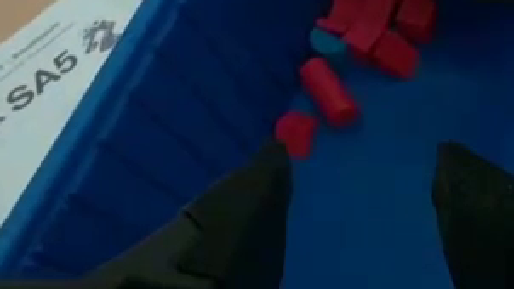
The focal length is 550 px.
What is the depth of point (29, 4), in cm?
72.4
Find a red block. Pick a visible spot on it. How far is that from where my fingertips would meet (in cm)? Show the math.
Where the fingertips would meet: at (368, 165), depth ≈ 11.0 cm
Red block: at (322, 84), depth ≈ 48.7 cm
Forward = object depth - fingertip depth = 48.7 - 11.0 = 37.7 cm
Right of the fingertips ≈ -0.5 cm
Down from the fingertips ≈ -0.6 cm
Straight-line distance = sqrt(forward^2 + right^2 + down^2) = sqrt(37.7^2 + (-0.5)^2 + (-0.6)^2) = 37.7 cm
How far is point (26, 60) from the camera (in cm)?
63.0
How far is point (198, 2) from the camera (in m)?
0.364
